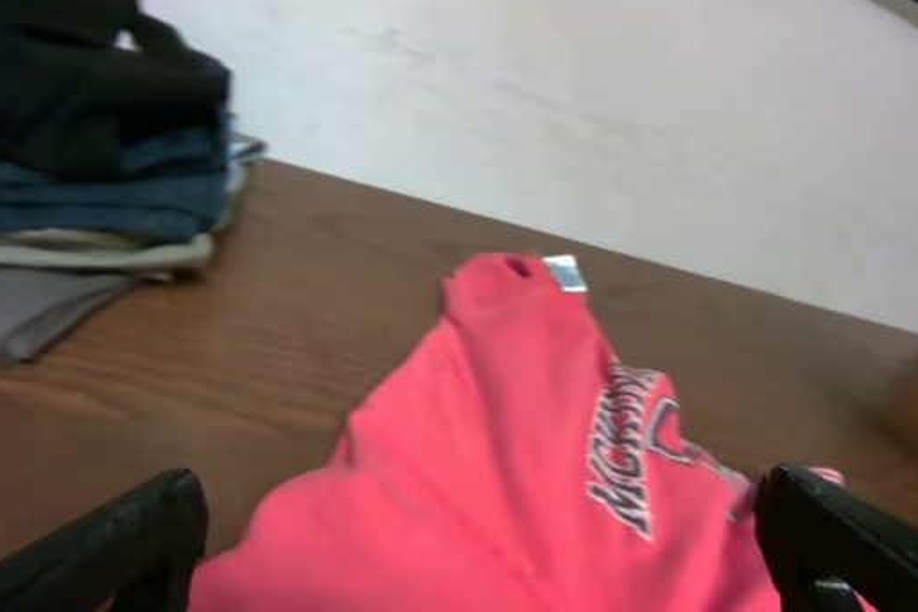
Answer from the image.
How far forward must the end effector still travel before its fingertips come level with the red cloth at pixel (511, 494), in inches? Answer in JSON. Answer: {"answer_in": 6.7}
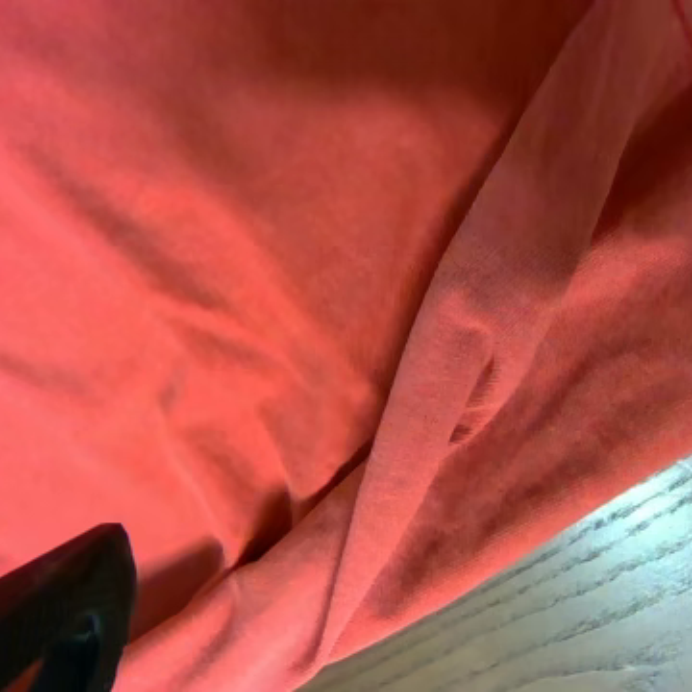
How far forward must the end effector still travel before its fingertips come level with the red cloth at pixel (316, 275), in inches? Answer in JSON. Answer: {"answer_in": 3.1}
